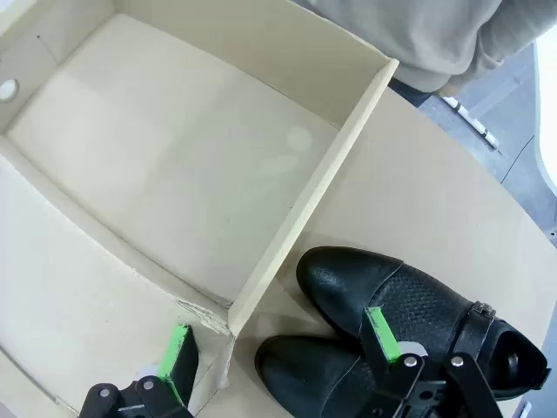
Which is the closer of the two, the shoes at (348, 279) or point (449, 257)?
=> the shoes at (348, 279)
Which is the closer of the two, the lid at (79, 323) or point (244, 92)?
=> the lid at (79, 323)
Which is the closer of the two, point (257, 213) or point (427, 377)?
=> point (427, 377)
